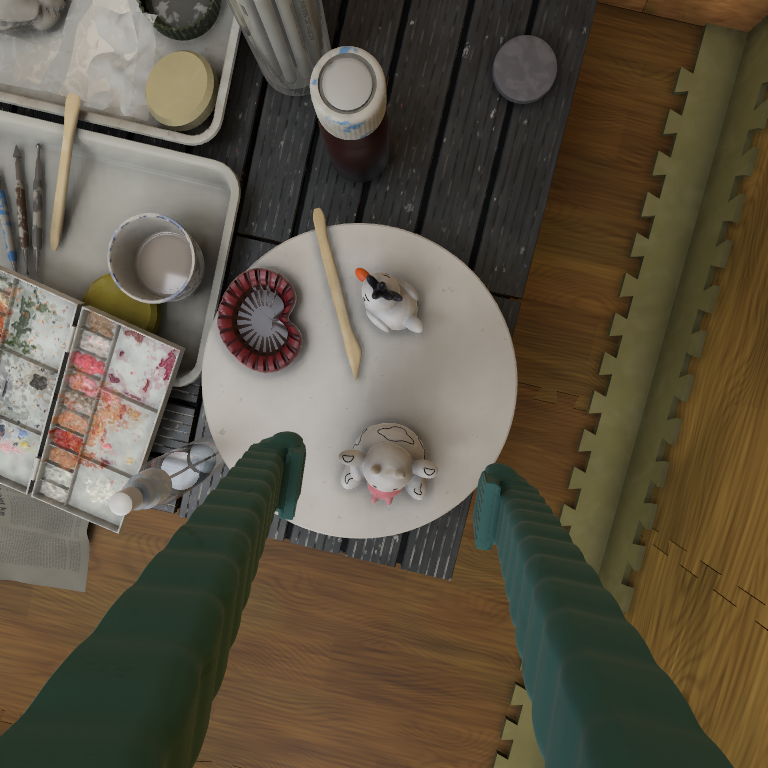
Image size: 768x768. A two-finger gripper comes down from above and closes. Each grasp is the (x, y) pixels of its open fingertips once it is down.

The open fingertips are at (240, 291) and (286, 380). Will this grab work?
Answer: No

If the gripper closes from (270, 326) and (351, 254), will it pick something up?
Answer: No

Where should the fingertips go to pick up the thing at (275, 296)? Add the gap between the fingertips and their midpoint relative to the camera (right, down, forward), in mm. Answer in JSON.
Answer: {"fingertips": [[209, 329], [311, 314]], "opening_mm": 86, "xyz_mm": [-103, -52, 393]}

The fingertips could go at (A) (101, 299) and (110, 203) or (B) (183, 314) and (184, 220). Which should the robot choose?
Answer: B

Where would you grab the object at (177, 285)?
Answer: [[161, 312], [191, 222]]

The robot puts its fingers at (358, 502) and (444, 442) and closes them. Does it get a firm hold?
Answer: Yes

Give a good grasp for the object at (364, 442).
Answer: [[329, 455], [448, 462]]

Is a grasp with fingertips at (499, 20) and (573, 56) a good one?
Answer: No

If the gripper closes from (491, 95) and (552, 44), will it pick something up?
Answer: Yes

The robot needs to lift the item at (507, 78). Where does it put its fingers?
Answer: [[483, 53], [562, 90]]

